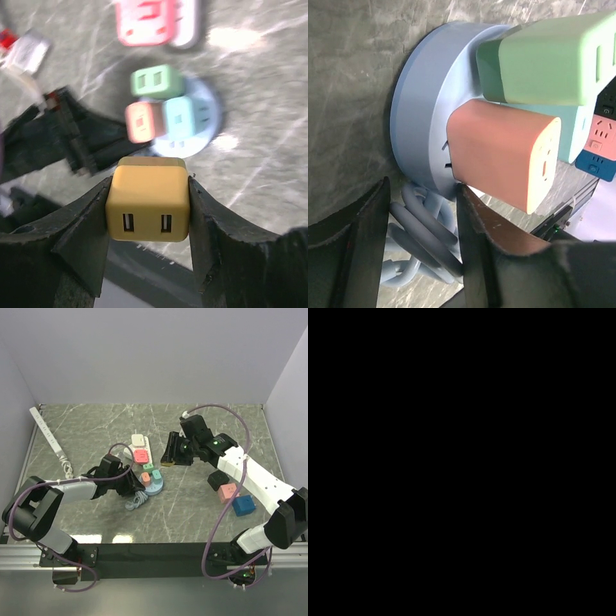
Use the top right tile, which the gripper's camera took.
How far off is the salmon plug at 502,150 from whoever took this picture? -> Close to 11.2 cm.
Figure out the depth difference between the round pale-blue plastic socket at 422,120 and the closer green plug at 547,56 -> The round pale-blue plastic socket at 422,120 is farther by 2.3 cm.
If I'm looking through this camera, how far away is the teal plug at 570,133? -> I'd estimate 13.9 cm.
